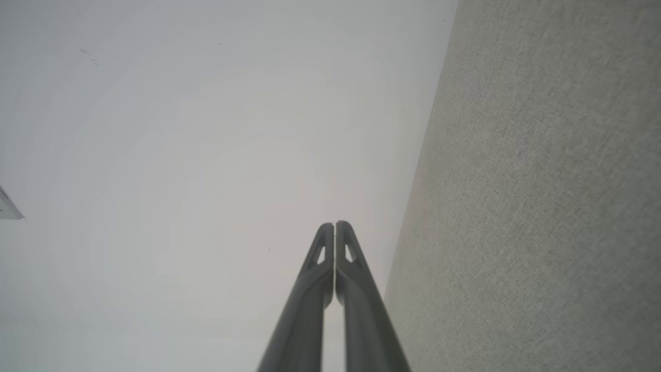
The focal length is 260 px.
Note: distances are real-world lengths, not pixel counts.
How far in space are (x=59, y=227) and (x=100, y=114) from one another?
0.36 m

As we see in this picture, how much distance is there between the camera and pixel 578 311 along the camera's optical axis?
5.25 inches

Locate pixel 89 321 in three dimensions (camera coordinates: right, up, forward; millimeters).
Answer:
(-784, -440, 800)

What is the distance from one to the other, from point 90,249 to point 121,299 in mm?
202

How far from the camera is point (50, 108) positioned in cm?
50.5

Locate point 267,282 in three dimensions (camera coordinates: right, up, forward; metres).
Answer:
(-0.181, -0.280, 0.748)

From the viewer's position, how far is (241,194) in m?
0.63

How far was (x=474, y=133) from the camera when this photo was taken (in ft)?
0.78

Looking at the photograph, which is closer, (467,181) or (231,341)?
(467,181)

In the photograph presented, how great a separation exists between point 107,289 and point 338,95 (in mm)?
879

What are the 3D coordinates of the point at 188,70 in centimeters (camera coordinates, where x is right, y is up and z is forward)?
(-27.8, 22.8, 49.9)

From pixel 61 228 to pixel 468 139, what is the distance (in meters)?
0.93

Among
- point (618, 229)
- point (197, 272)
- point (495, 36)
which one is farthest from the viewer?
point (197, 272)

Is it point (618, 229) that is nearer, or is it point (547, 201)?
point (618, 229)

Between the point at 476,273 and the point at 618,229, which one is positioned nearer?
the point at 618,229

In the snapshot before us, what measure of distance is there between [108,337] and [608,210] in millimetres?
1236

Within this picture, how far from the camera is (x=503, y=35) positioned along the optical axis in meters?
0.20

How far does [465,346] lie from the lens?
23.8 centimetres

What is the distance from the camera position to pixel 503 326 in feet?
0.63

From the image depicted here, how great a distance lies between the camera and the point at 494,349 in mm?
200

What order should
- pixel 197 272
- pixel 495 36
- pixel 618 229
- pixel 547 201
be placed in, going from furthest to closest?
1. pixel 197 272
2. pixel 495 36
3. pixel 547 201
4. pixel 618 229

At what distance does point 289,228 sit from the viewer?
68.2 cm

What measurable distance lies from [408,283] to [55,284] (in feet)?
3.19
